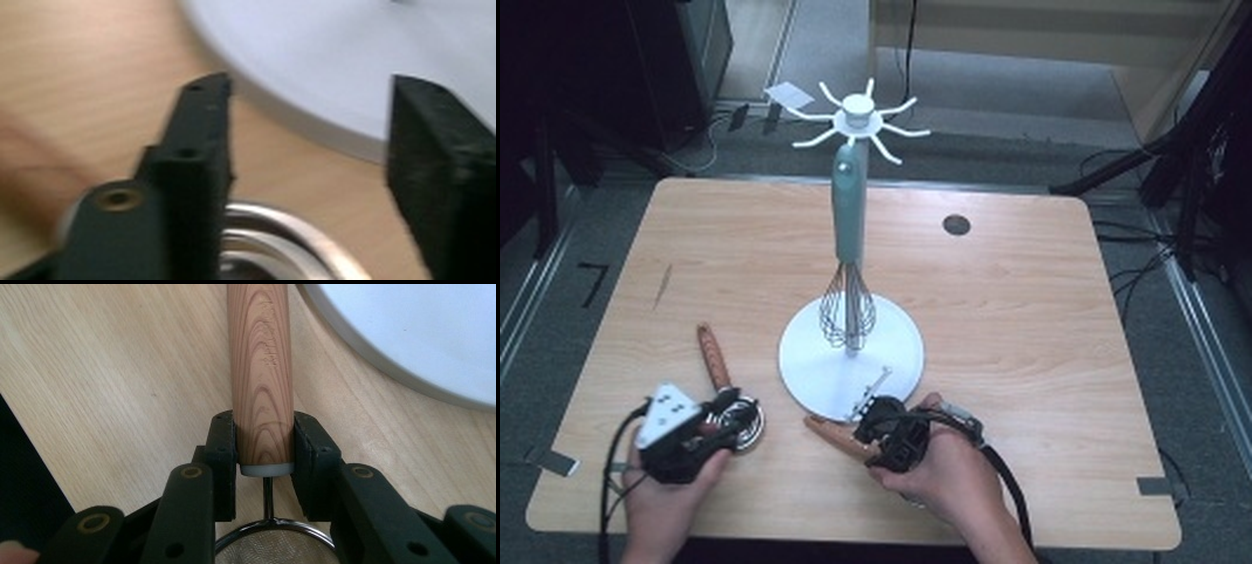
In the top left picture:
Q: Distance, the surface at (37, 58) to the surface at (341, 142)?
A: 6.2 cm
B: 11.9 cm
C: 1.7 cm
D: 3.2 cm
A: B: 11.9 cm
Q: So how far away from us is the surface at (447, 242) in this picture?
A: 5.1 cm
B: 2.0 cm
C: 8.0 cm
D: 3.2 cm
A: C: 8.0 cm
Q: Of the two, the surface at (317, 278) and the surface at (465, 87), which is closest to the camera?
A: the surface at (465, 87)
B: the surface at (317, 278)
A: B: the surface at (317, 278)
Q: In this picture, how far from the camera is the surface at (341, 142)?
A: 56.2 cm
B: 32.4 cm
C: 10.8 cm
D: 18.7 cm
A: D: 18.7 cm
